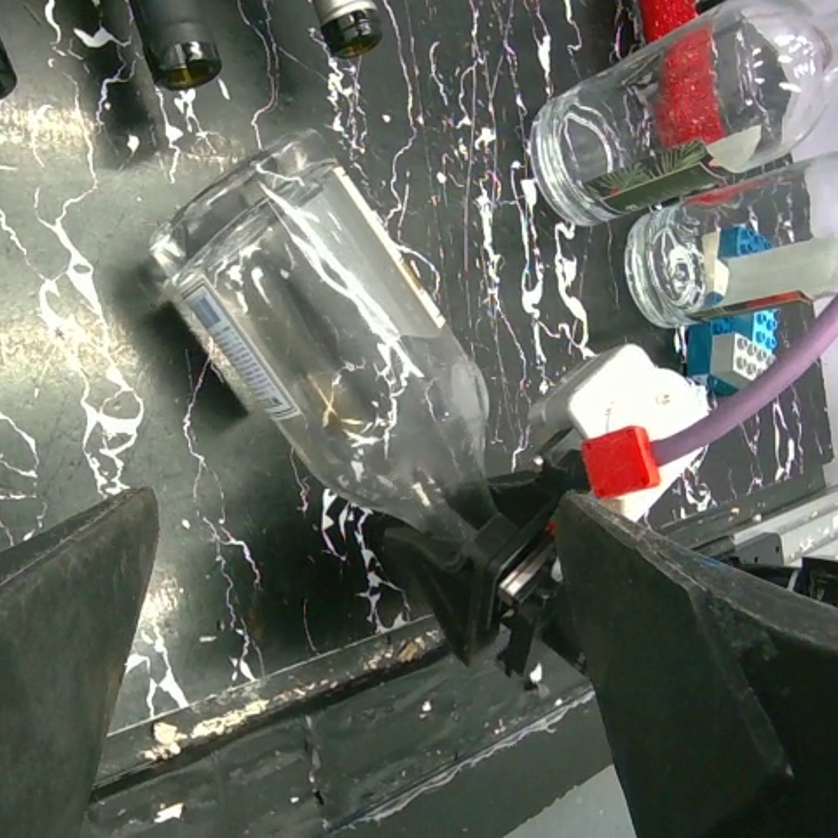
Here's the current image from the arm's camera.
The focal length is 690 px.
Q1. Is the bottle @ (716, 100) found on the right side of the jaws from the camera's view?
A1. Yep.

Q2. Along the approach axis only, how far from the fingertips to the bottle @ (716, 100) (millimeters)? Number only.
A2. 297

